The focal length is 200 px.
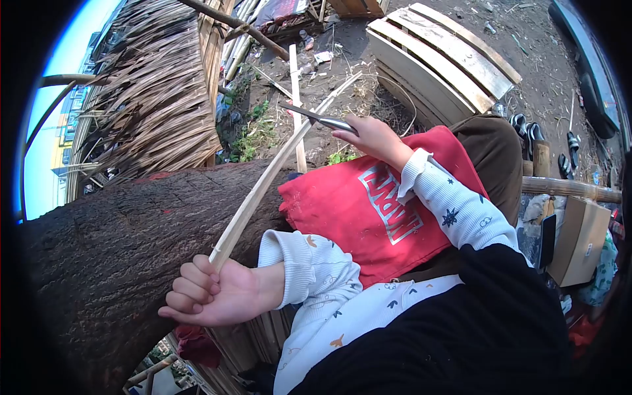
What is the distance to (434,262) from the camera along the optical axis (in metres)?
0.374

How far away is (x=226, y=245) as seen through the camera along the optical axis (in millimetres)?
197

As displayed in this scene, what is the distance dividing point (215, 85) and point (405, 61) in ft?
2.661

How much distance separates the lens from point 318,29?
3.756ft

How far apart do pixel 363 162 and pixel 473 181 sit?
23.7cm

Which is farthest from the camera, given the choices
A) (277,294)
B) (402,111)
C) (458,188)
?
(402,111)

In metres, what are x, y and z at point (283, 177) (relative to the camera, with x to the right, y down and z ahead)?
(-0.136, -0.054, 0.591)

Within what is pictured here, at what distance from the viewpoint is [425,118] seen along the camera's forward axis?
817mm

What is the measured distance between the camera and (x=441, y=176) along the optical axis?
30.8 centimetres

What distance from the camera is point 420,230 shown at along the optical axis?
398 millimetres

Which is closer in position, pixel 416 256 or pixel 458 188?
pixel 458 188

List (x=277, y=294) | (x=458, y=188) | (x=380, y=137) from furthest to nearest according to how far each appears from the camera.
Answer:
(x=380, y=137)
(x=458, y=188)
(x=277, y=294)

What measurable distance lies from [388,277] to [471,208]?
0.226m

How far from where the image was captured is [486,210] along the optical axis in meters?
0.259

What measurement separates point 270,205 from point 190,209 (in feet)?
0.711

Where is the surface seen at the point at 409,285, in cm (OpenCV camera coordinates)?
(14.2, 16.0, 31.6)

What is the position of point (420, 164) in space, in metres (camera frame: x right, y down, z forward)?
(0.156, -0.054, 0.319)

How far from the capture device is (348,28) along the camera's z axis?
102.5 centimetres

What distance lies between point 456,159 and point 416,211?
0.145 m

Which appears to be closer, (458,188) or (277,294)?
(277,294)

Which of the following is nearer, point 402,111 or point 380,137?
point 380,137

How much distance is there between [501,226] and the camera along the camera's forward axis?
0.233 meters

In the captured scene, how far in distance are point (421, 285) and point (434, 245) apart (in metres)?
0.101
